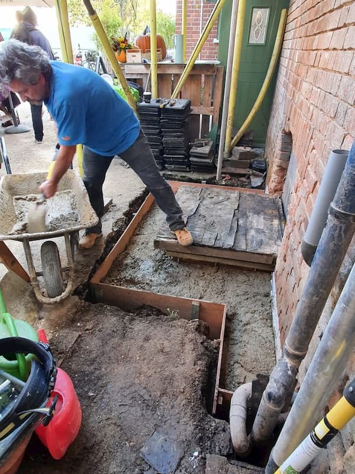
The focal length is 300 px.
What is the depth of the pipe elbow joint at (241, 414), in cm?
140.7
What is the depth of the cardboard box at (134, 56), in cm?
532.4
